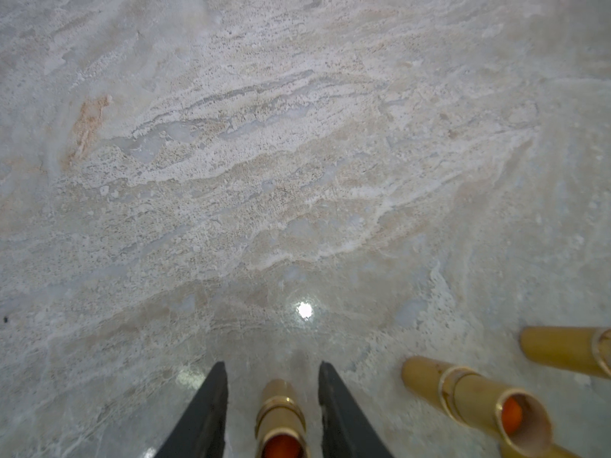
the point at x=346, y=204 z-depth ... 16.0 cm
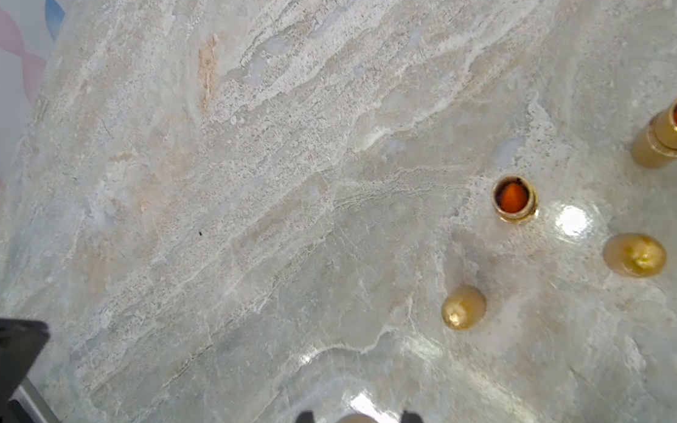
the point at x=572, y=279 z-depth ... 20.0 cm
